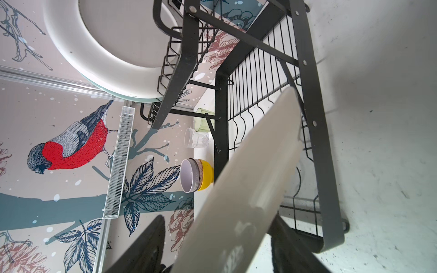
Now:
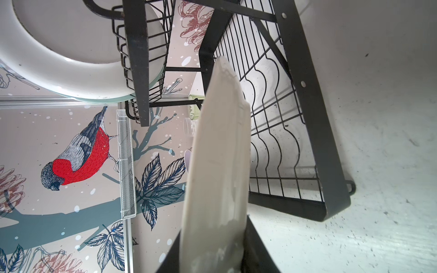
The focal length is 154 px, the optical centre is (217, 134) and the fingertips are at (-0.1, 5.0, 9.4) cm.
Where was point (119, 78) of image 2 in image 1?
[151, 81]
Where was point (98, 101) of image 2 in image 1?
[125, 97]
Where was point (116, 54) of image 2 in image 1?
[157, 62]
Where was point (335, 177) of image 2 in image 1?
[334, 214]
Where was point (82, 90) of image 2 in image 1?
[116, 85]
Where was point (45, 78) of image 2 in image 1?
[88, 67]
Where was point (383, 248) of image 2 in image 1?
out of view
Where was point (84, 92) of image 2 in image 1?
[117, 87]
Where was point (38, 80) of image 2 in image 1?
[81, 68]
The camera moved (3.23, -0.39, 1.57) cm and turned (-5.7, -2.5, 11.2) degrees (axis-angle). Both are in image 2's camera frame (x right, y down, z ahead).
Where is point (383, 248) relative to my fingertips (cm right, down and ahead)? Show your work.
Same point in image 1: out of view, so can't triangulate
Estimated depth ≈ 18.1 cm
Right of the camera ≈ 19.6 cm
Down from the camera ≈ 12.7 cm
From the fingertips = (right, down, depth) − fingertips = (19.6, 12.7, 18.1) − (-0.1, 5.0, 9.4) = (19.7, 7.7, 8.7) cm
Between the fingers? no
